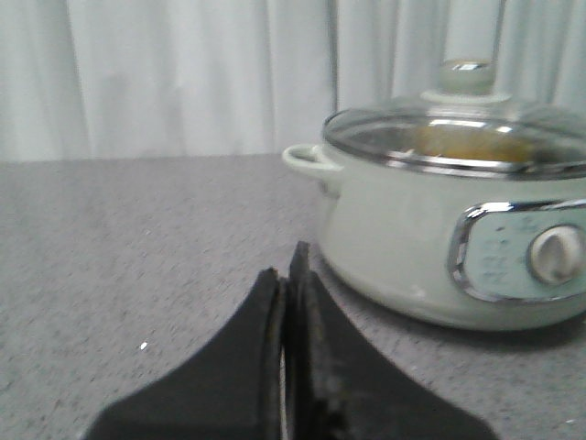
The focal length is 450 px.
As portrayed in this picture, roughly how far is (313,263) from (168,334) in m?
0.16

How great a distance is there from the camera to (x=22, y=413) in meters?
0.28

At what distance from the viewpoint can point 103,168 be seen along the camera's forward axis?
0.74m

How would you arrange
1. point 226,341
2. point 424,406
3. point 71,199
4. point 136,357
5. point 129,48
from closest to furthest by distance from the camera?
point 424,406
point 226,341
point 136,357
point 71,199
point 129,48

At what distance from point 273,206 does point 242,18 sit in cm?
33.3

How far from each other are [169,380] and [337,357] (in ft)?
0.09

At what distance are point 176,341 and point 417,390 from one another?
305mm

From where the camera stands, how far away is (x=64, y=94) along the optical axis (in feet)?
2.40

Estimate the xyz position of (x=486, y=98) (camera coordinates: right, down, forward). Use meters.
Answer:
(0.154, -0.081, 0.362)

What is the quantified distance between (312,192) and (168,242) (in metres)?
0.22

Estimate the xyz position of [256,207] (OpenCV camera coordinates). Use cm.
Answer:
(-4.8, 1.0, 58.2)

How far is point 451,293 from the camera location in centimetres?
30.9

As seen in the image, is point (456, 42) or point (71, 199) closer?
point (71, 199)

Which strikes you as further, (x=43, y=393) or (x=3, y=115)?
(x=3, y=115)

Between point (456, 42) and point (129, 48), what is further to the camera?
point (456, 42)

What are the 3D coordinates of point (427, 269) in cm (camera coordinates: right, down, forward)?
(9.2, 4.8, 31.0)

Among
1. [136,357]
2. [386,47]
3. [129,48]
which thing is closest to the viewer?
[136,357]

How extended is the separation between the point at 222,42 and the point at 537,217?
0.59 meters

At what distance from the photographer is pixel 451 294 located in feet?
1.01

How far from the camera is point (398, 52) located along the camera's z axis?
0.78 metres

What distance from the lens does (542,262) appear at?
28.8cm

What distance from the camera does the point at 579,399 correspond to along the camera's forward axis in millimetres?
283

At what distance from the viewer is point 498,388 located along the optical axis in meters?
0.29
